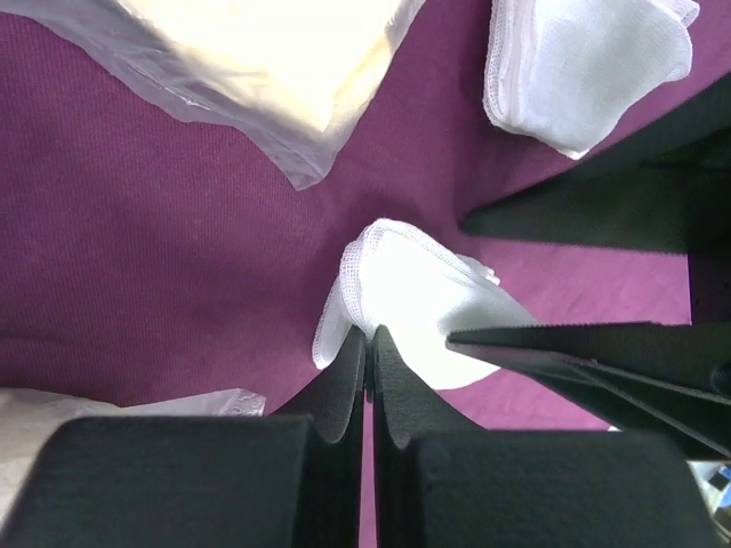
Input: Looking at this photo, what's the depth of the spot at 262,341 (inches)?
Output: roughly 5.5 inches
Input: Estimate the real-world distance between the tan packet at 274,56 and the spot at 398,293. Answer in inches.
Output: roughly 3.0 inches
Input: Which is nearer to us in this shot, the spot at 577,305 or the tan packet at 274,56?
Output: the tan packet at 274,56
